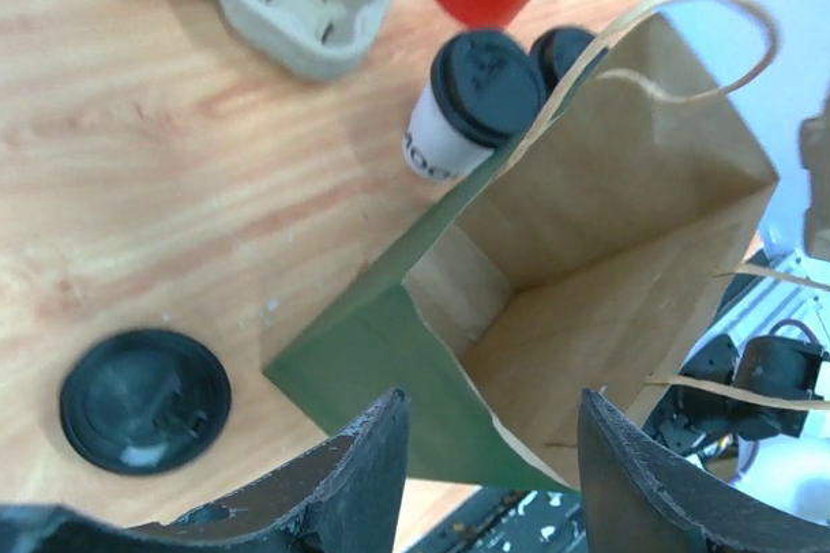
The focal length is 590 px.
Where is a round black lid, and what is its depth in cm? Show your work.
Position in the image: (145, 398)
Endpoints: (145, 330), (145, 474)
Apparent size = 474 - 330 = 144 px
Actual size ≈ 9.0 cm
Distance = focal length × actual size / apparent size = 590 × 9.0 / 144 = 36.9 cm
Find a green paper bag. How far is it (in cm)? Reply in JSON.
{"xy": [626, 230], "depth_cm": 40.1}
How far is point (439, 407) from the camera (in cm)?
24.8
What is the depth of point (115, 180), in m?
0.389
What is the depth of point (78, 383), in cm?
34.7
